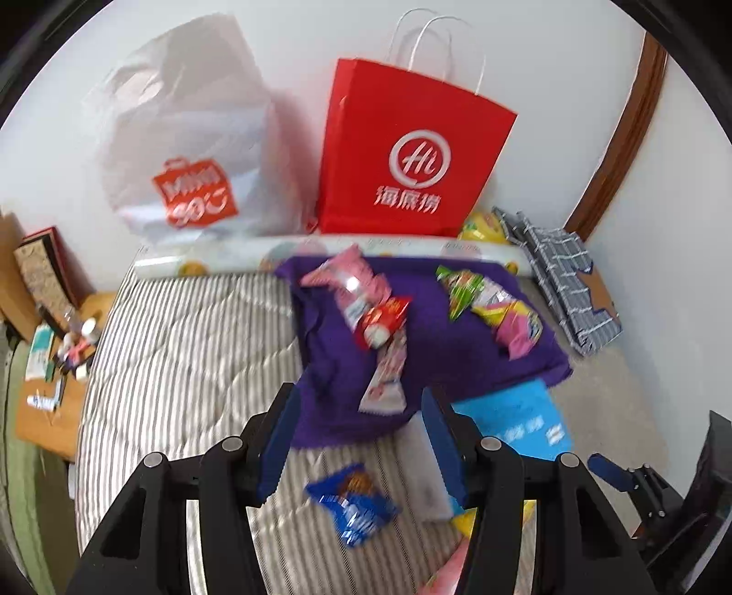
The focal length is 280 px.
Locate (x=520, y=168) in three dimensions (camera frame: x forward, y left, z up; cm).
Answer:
(46.4, -33.8, 31.6)

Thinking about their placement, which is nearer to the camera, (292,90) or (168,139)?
(168,139)

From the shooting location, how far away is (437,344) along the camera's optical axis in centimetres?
31.9

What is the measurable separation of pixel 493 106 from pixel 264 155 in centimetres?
29.4

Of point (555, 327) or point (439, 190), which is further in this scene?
point (555, 327)

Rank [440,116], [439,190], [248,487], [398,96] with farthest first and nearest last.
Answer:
[439,190] → [440,116] → [398,96] → [248,487]

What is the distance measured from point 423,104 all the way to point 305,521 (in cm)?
44.2

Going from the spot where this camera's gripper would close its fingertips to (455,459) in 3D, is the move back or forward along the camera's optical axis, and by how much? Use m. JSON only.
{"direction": "back", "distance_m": 0.057}

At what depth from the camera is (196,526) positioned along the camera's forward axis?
15.0 cm

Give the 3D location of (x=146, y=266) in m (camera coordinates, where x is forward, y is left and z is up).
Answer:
(0.273, 0.267, 0.065)

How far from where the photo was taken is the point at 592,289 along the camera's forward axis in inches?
18.38

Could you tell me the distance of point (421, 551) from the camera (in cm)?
17.1

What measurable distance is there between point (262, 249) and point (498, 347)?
32.0cm

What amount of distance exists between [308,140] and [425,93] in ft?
0.641

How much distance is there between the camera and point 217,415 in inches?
8.67

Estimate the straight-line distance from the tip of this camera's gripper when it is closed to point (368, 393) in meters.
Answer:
0.124

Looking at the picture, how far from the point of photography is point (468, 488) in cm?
6.3

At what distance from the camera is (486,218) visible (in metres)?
0.501

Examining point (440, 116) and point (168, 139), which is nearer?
point (168, 139)

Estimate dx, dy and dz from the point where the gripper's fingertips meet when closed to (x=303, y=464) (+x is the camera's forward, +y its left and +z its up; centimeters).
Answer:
(8.0, 4.8, -8.8)

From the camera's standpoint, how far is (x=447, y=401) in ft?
0.332

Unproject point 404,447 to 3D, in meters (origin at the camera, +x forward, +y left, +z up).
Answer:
(0.223, -0.038, -0.112)

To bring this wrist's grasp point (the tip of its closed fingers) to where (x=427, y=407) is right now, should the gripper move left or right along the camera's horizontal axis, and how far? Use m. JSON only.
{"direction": "right", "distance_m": 0.028}

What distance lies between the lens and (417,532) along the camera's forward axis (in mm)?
182

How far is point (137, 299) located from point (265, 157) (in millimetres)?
233

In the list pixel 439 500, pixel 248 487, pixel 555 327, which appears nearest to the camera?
pixel 248 487

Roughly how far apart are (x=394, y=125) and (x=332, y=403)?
0.320 m
